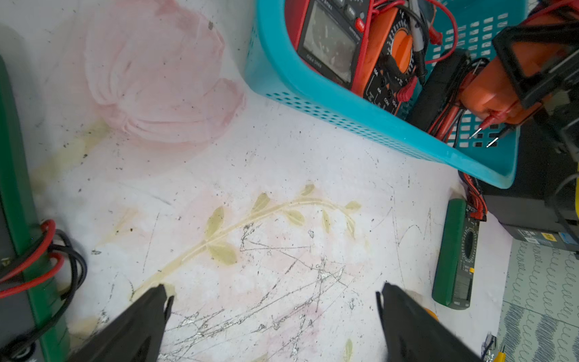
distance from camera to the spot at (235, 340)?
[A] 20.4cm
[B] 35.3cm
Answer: A
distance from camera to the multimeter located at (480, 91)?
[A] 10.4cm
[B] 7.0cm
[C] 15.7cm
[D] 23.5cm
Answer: D
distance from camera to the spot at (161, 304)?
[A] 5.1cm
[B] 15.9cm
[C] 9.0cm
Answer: C
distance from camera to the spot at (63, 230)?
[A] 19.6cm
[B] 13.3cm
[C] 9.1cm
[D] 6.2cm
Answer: B
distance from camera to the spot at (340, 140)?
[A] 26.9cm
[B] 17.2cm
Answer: A
